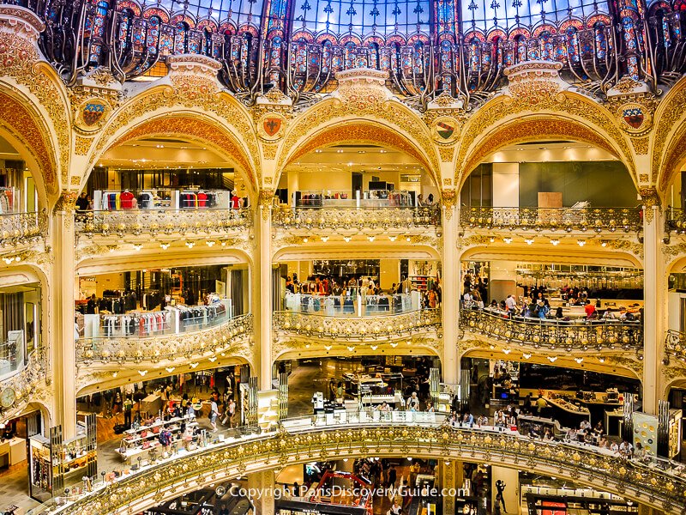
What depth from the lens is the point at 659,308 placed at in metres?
27.0

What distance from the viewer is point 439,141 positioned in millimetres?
30078

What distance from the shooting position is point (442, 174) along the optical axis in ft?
101

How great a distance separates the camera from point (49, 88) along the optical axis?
22.5 meters

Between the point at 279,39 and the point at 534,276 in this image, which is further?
the point at 534,276

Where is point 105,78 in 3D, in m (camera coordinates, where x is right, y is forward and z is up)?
(-8.43, 23.94, 6.35)

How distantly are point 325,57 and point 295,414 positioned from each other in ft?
52.2

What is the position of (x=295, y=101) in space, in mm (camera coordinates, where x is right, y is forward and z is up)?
(-2071, 29312, 6773)

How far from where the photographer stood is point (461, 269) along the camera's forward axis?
3494cm

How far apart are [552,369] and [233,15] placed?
75.0ft

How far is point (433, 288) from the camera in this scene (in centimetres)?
3509

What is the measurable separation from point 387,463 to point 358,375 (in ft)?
14.8

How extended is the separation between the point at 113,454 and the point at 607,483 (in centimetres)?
1883

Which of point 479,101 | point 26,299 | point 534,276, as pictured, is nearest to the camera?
point 26,299

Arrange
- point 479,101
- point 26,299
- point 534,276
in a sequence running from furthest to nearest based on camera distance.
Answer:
point 534,276, point 479,101, point 26,299

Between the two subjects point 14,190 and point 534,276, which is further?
point 534,276

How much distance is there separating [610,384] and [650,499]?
940cm

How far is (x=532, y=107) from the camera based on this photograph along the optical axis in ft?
94.6

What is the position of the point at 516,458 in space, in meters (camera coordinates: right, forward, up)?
(7.11, 27.59, -8.24)

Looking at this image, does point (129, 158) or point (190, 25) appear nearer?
point (190, 25)

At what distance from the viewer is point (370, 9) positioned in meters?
29.7

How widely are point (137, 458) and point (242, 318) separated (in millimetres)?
7588

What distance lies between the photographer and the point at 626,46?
26266mm
